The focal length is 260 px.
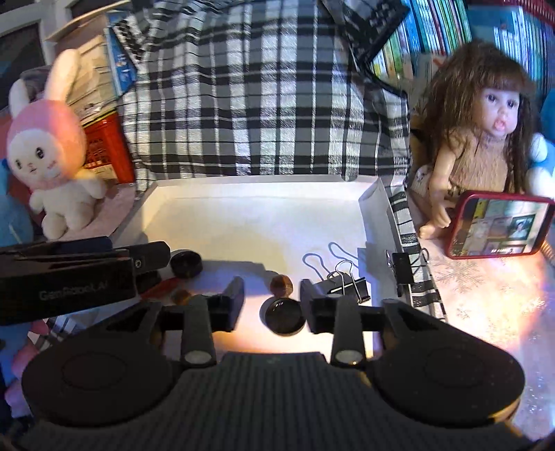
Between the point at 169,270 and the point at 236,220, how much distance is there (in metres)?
0.10

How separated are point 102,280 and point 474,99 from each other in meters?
0.34

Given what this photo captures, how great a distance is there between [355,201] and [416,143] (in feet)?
0.44

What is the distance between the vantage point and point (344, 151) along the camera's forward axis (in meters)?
0.31

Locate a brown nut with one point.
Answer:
[280,285]

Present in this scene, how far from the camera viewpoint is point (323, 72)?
0.27m

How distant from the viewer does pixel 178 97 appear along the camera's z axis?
0.30 meters

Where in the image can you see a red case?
[500, 226]

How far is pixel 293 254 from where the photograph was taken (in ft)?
0.85

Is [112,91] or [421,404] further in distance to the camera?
[112,91]

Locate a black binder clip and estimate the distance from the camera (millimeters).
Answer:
(347, 286), 205 millimeters

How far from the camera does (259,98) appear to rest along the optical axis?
0.29 meters

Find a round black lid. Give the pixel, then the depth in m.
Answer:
(285, 317), 0.203 m

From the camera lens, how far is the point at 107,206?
0.38 metres

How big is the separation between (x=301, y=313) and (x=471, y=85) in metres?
0.28

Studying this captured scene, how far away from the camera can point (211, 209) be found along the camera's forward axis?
12.71 inches

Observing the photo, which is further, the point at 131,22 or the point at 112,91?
the point at 112,91

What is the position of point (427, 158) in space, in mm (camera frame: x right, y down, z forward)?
(203, -82, 293)

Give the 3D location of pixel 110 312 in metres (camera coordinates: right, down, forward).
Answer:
(-0.170, 0.096, 0.217)

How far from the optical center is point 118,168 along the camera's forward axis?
1.328ft

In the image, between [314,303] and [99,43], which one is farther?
[99,43]

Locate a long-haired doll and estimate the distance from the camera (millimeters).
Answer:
[486, 139], 213 millimeters
